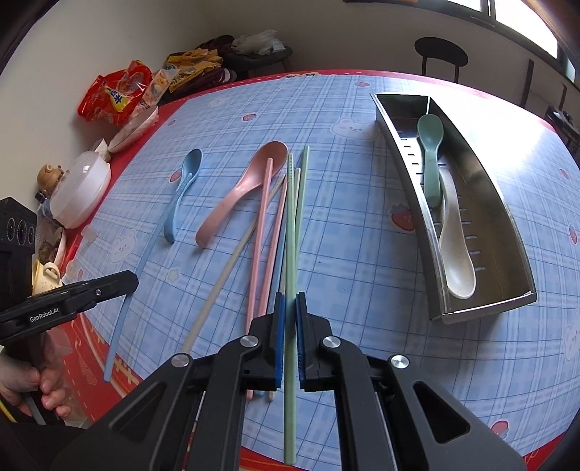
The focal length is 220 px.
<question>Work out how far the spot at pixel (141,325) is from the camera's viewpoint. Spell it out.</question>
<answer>Twenty centimetres.</answer>
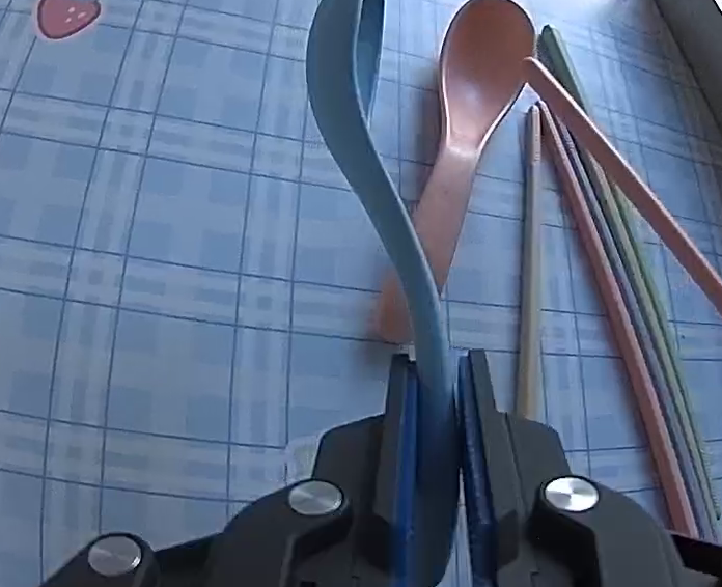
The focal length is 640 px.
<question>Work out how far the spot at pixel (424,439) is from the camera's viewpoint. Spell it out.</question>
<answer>Eleven centimetres.</answer>
